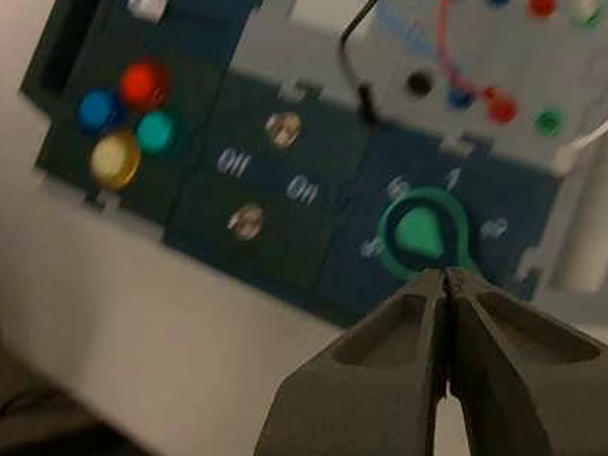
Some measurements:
Work out which of the box at <233, 94> and the point at <212, 409> is closer to the camera.
Answer: The box at <233, 94> is in front.
Find the depth of the point at <526, 78>. (Unit: inches)
Answer: That's 11.3 inches.
Please report the distance between the lens and the point at <343, 240>. (Unit: inches)
Answer: Approximately 12.6 inches.
Work out how far the point at <46, 321> is from the camera's viewpoint. (Unit: inches)
Answer: Roughly 20.5 inches from the viewpoint.
